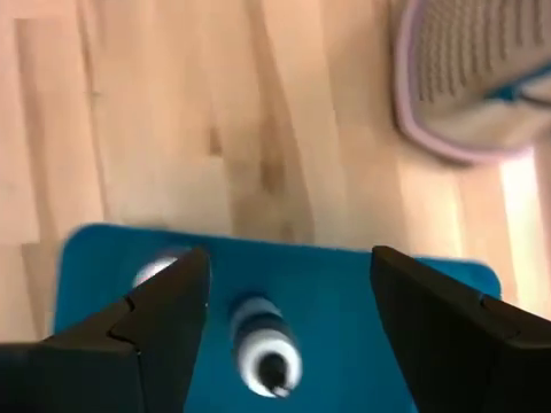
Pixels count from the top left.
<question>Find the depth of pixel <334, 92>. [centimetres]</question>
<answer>Approximately 28.5 centimetres.</answer>
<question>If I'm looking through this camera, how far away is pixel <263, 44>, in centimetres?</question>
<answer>Approximately 27.6 centimetres.</answer>
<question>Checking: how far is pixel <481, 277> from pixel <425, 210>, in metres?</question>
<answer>Approximately 0.075 metres.</answer>
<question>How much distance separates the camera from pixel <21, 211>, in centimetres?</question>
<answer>Approximately 24.8 centimetres.</answer>
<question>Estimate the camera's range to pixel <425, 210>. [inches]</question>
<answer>Approximately 11.6 inches.</answer>
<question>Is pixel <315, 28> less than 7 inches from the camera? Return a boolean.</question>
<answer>False</answer>
